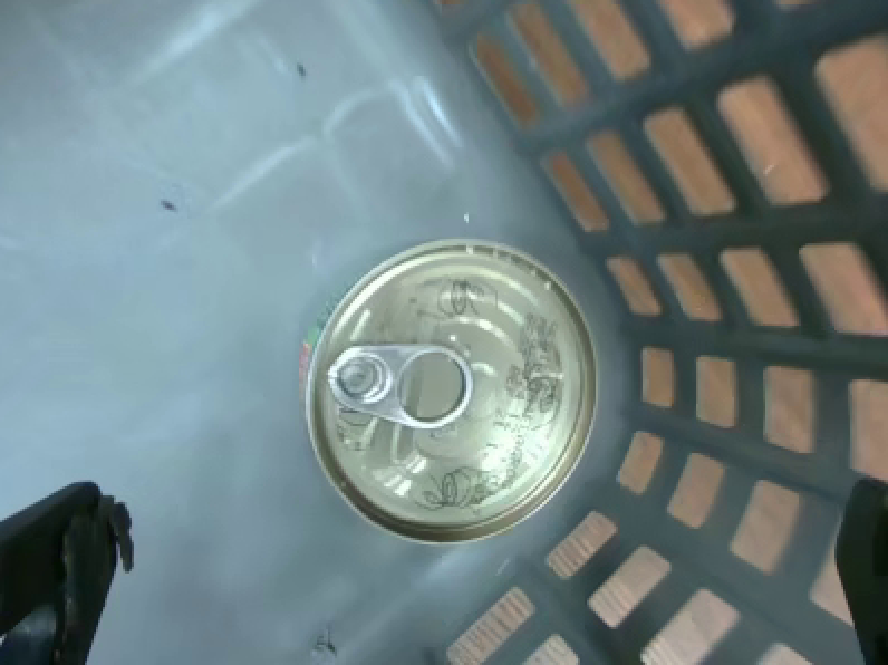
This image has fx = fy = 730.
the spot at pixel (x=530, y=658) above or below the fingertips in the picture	below
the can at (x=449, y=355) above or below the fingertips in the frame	above
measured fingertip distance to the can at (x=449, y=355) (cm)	12
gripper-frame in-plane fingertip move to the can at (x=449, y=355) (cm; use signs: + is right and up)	-1, -4
